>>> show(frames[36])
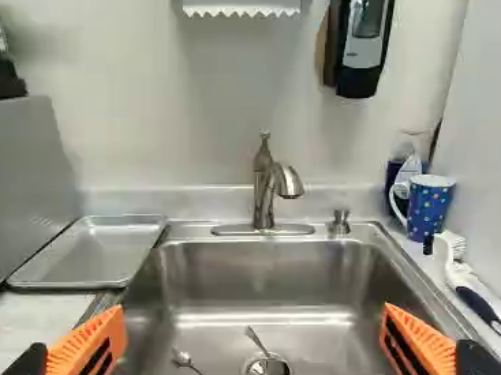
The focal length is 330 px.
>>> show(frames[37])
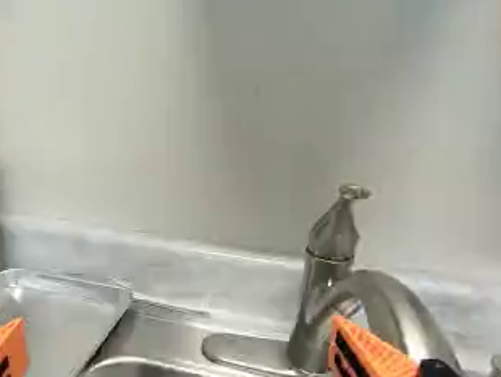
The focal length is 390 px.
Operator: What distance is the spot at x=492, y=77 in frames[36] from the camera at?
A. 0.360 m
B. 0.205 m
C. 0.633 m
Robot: C
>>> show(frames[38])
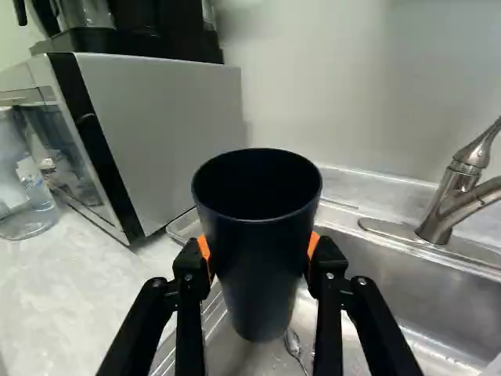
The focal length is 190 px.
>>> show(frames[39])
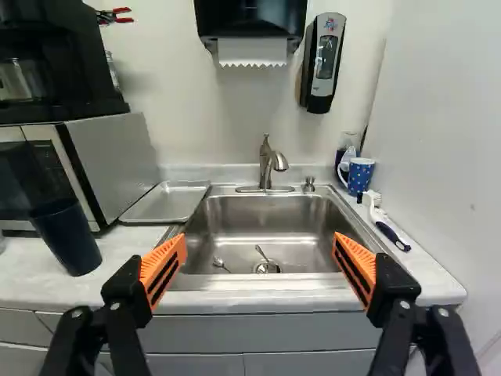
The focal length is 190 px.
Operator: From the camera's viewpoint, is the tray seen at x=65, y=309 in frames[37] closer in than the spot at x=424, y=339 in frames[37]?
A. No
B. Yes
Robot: A
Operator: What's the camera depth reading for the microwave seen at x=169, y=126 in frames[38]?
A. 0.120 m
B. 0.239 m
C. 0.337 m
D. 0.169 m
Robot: C
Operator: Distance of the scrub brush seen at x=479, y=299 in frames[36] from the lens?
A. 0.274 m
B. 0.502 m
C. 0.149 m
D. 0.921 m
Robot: B
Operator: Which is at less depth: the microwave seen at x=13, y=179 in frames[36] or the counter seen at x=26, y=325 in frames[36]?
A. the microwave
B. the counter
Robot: B
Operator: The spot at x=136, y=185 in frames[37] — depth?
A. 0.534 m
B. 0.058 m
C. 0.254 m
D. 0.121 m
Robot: A
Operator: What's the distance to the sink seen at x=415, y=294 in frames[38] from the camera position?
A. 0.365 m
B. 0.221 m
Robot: A
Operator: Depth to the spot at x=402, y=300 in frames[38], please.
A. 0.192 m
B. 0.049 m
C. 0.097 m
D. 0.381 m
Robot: D
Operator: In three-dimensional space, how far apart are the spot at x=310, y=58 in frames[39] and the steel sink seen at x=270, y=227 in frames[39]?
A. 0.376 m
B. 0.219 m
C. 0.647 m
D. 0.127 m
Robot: C
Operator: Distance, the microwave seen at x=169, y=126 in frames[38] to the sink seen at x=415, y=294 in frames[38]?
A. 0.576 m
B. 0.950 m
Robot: A
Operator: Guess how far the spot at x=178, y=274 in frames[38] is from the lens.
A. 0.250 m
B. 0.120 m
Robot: B
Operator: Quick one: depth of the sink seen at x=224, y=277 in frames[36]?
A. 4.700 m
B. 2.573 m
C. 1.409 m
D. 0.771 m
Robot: D
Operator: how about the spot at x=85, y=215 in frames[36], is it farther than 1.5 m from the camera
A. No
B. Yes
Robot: A
